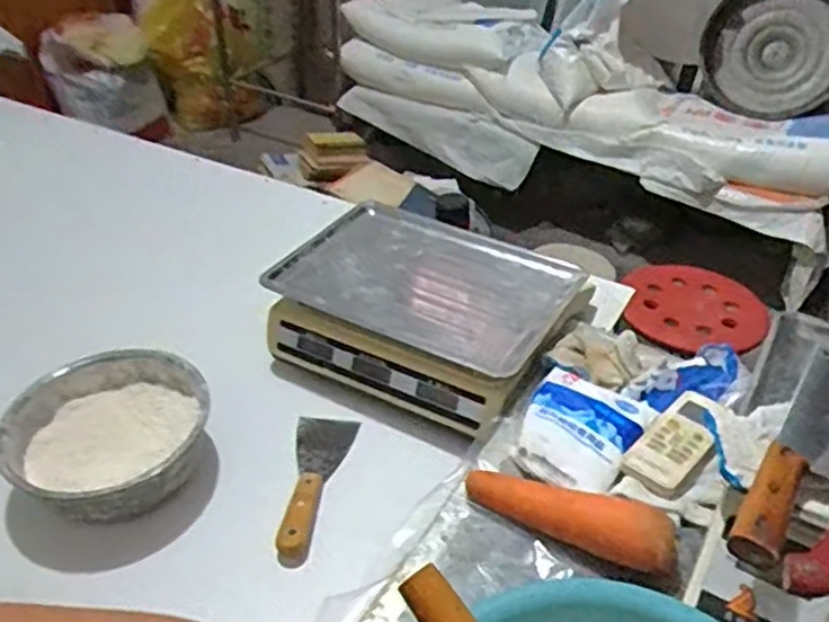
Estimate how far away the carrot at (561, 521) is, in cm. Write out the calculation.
Endpoints: (464, 486), (676, 547)
Real size ≈ 19.0 cm
Size in the image = √((676 - 464)² + (547 - 486)²) = 221 px
Focal length ≈ 740 px
Depth = focal length · real size / size in the image = 740 · 19.0 / 221 = 63.6 cm
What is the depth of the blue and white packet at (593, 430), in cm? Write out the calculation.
Endpoints: (531, 395), (637, 439)
Real size ≈ 11.2 cm
Size in the image = √((637 - 531)² + (439 - 395)²) = 115 px
Depth = focal length · real size / size in the image = 740 · 11.2 / 115 = 72.1 cm
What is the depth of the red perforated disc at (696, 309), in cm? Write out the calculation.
Endpoints: (622, 315), (770, 315)
Real size ≈ 30.8 cm
Size in the image = 770 - 622 = 148 px
Depth = focal length · real size / size in the image = 740 · 30.8 / 148 = 154.0 cm
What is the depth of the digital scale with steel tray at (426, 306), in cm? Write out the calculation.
Endpoints: (285, 255), (541, 356)
Real size ≈ 33.8 cm
Size in the image = √((541 - 285)² + (356 - 255)²) = 275 px
Depth = focal length · real size / size in the image = 740 · 33.8 / 275 = 91.0 cm
